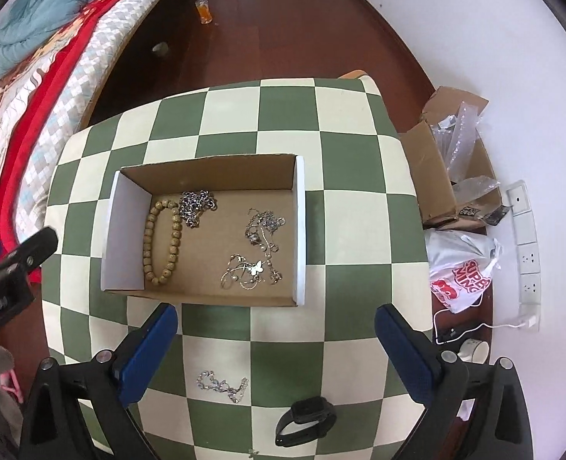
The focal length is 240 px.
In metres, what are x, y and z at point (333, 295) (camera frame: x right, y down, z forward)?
(0.051, 0.066, 0.230)

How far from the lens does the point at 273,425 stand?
0.647 feet

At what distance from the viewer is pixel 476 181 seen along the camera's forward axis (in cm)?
53.8

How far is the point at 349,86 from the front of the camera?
0.940ft

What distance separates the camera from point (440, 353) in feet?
0.21

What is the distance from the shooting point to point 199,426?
0.20m

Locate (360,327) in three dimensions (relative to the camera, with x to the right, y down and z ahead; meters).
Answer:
(0.081, 0.100, 0.222)

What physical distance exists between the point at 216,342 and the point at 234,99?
0.978ft

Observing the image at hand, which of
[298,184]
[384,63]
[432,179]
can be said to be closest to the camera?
[298,184]

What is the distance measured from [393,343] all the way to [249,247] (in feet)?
0.58

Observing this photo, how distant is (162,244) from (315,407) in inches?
9.33

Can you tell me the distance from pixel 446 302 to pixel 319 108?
2.188 ft

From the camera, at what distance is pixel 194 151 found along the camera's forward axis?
0.867ft

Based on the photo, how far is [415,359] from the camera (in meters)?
0.07

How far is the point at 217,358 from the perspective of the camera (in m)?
0.21

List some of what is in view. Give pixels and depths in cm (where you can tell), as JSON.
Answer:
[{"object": "shallow cardboard box", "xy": [216, 168], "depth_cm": 20.3}, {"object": "thin silver chain bracelet", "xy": [222, 384]}, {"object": "green-and-cream checked tabletop", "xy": [354, 222], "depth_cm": 24.5}]

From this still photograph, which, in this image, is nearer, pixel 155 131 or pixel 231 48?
pixel 155 131

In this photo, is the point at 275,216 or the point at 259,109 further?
the point at 259,109
